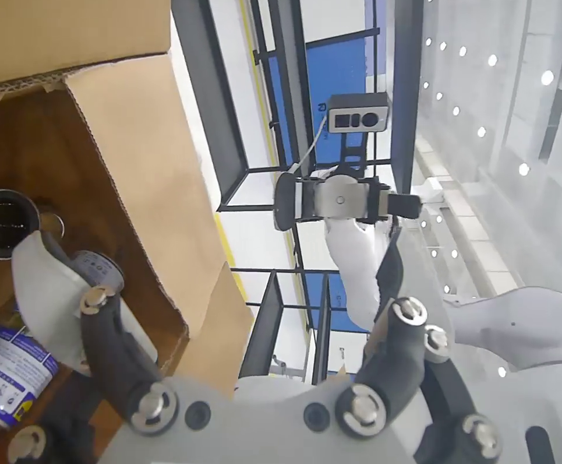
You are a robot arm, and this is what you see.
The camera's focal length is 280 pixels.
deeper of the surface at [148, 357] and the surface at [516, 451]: The surface at [516, 451]
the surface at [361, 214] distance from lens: 30.9 centimetres
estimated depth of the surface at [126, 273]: 26.8 centimetres
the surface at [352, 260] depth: 48.2 centimetres
